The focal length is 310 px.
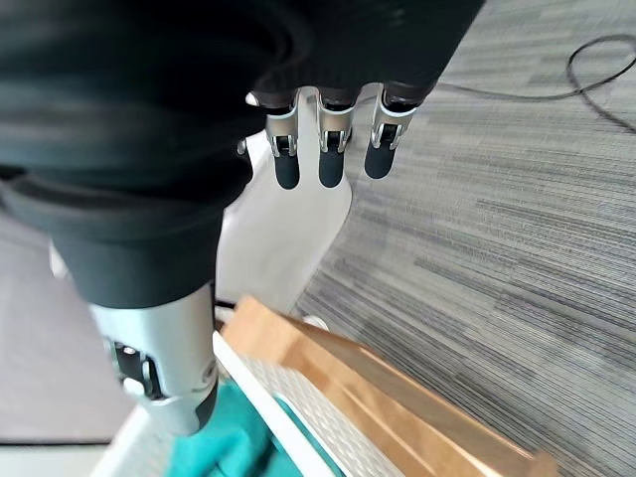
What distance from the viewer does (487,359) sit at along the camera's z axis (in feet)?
2.04

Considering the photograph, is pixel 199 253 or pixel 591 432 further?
pixel 591 432

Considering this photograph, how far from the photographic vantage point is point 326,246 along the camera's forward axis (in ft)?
2.88

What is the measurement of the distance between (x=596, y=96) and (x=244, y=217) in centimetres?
81.1

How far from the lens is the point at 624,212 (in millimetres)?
576

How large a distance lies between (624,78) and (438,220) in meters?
0.47

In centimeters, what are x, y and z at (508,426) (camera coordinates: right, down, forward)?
(36.9, 31.1, 56.1)

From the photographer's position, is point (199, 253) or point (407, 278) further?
point (407, 278)

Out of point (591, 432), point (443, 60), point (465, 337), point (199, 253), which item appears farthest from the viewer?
point (465, 337)

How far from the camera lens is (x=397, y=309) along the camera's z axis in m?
0.77

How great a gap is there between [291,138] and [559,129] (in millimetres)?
824

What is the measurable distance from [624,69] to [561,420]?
0.74 meters

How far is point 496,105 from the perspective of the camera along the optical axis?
817mm

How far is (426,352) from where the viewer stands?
69.4 cm

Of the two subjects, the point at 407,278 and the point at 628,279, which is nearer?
the point at 628,279

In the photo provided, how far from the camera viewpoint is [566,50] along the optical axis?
754 millimetres

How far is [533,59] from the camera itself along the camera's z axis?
0.80 m

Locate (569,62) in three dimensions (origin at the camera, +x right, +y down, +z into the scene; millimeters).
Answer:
(639, -458, 739)

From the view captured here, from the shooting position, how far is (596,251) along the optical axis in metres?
0.58

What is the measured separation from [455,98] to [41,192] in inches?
42.45

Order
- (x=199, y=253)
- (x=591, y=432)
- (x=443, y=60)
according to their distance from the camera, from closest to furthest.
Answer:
(x=199, y=253) → (x=443, y=60) → (x=591, y=432)

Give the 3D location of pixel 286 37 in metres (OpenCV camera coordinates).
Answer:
(-0.003, -0.036, 0.052)

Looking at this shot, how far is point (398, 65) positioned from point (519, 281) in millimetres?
711
